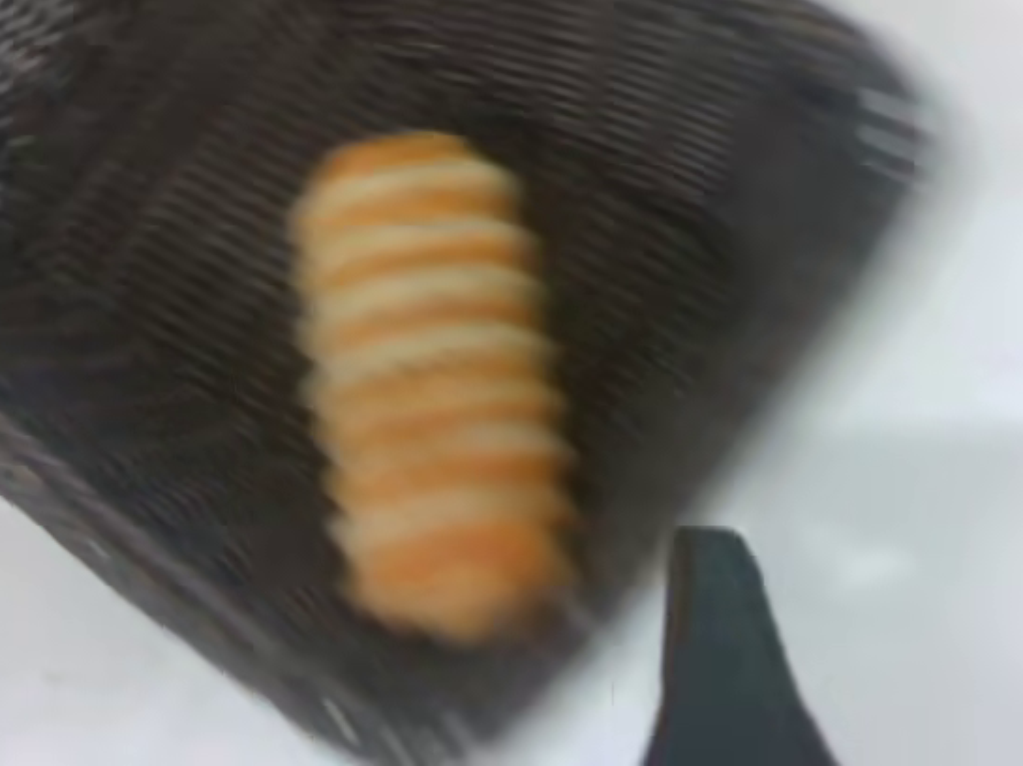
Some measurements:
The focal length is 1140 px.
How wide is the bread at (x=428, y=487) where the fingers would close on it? 6.7 cm
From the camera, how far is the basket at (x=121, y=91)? 39.8 cm
